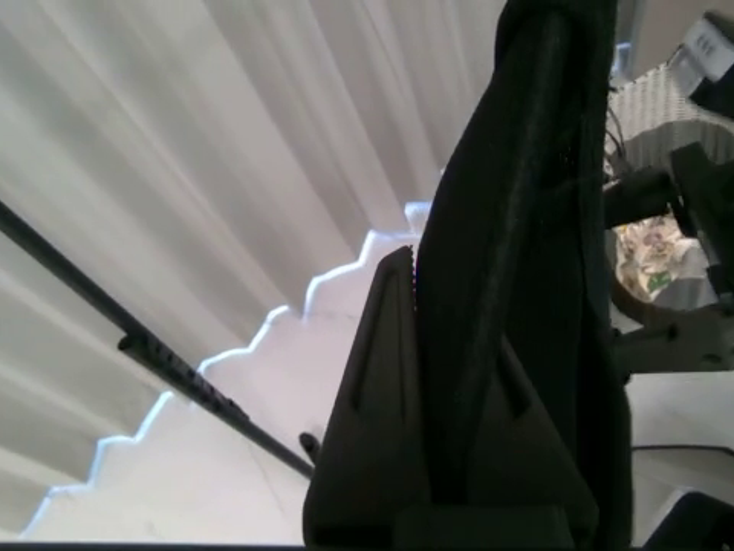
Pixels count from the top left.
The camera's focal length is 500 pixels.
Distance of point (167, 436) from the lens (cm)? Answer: 137.0 cm.
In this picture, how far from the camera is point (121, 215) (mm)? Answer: 1079 mm.
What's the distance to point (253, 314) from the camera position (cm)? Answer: 142.9 cm.
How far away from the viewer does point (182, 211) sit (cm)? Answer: 115.7 cm.
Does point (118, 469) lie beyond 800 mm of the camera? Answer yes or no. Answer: Yes.
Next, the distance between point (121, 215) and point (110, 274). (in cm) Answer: 15.3 cm.
